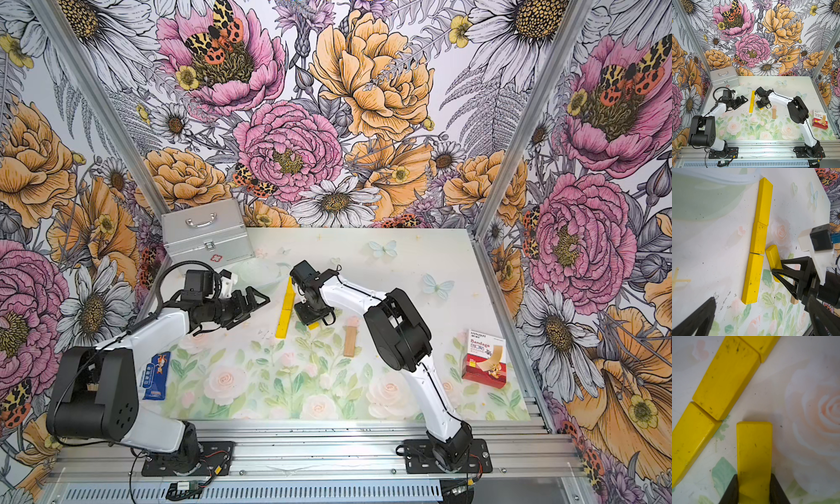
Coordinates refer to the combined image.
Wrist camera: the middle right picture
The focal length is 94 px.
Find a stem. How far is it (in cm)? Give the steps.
Location: (759, 237)
Edge pixels: (756, 253), (761, 223)
Size in pixels = sqrt((761 - 756)^2 + (253 - 223)^2) = 30 px
True size ≈ 5.8 cm
Distance from the camera = focal length * true size / size in pixels = 94 * 5.8 / 30 = 18.2 cm
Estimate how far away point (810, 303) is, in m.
0.095
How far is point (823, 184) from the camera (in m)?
0.541
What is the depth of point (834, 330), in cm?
6.5
